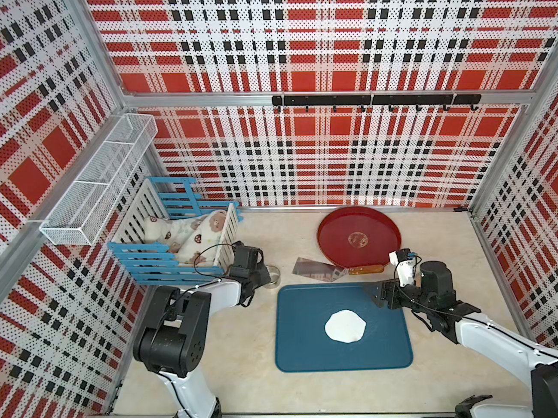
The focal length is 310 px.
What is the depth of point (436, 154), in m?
1.11
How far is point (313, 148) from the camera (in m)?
1.08
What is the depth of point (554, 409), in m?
0.42
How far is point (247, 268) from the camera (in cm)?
78.6
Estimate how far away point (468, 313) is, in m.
0.63
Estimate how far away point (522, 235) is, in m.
1.01
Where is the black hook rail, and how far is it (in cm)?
(444, 100), 90.5 cm
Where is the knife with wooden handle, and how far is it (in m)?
(330, 273), 1.053 m
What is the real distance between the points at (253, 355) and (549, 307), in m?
0.85
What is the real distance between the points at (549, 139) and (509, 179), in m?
0.20
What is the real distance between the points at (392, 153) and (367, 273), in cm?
45.4
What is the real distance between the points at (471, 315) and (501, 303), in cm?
46.1
